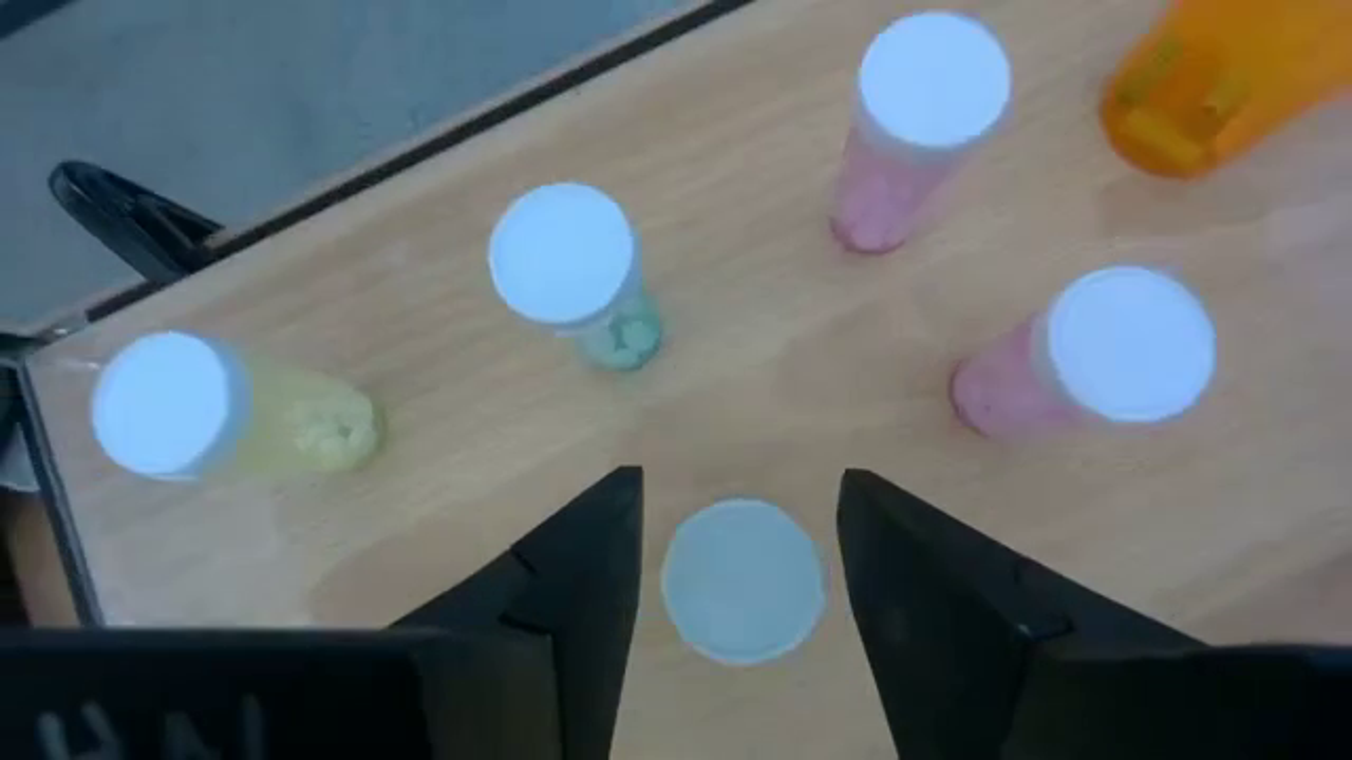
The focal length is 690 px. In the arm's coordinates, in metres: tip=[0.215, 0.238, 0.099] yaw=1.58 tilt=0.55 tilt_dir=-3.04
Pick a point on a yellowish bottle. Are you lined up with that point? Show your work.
Yellowish bottle: at (208, 412)
Spot straight below the gripper: (744, 506)
Error right in the image ~ -0.098 m
Error up in the image ~ 0.018 m
Image right, in the arm's axes = (cos(yaw), sin(yaw)) = (cos(1.58), sin(1.58)) = (-0.009, 1.000)
Image up, in the arm's axes = (-sin(yaw), cos(yaw)) = (-1.000, -0.009)
Move = error right * image right + error up * image up = -0.098 * (-0.009, 1.000) + 0.018 * (-1.000, -0.009) = (-0.017, -0.098) m
Goal = tip + move = (0.215, 0.238) + (-0.017, -0.098) = (0.198, 0.140) m
Distance to move = sqrt((-0.017)**2 + (-0.098)**2) = 0.099 m
Lined up (within 0.02 m)? 0.099 >= 0.02, so no
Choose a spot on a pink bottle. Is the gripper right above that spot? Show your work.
Pink bottle: at (932, 98)
Spot straight below the gripper: (744, 506)
Error right in the image ~ 0.036 m
Error up in the image ~ 0.071 m
Image right, in the arm's axes = (cos(yaw), sin(yaw)) = (cos(1.58), sin(1.58)) = (-0.009, 1.000)
Image up, in the arm's axes = (-sin(yaw), cos(yaw)) = (-1.000, -0.009)
Move = error right * image right + error up * image up = 0.036 * (-0.009, 1.000) + 0.071 * (-1.000, -0.009) = (-0.071, 0.035) m
Goal = tip + move = (0.215, 0.238) + (-0.071, 0.035) = (0.144, 0.273) m
Distance to move = sqrt((-0.071)**2 + 0.035**2) = 0.079 m
Lined up (within 0.02 m)? 0.079 >= 0.02, so no
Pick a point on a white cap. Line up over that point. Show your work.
White cap: at (172, 391)
Spot straight below the gripper: (744, 506)
Error right in the image ~ -0.105 m
Error up in the image ~ 0.021 m
Image right, in the arm's axes = (cos(yaw), sin(yaw)) = (cos(1.58), sin(1.58)) = (-0.009, 1.000)
Image up, in the arm's axes = (-sin(yaw), cos(yaw)) = (-1.000, -0.009)
Move = error right * image right + error up * image up = -0.105 * (-0.009, 1.000) + 0.021 * (-1.000, -0.009) = (-0.020, -0.105) m
Goal = tip + move = (0.215, 0.238) + (-0.020, -0.105) = (0.195, 0.133) m
Distance to move = sqrt((-0.020)**2 + (-0.105)**2) = 0.107 m
Lined up to begin with (within 0.02 m)? 0.107 >= 0.02, so no
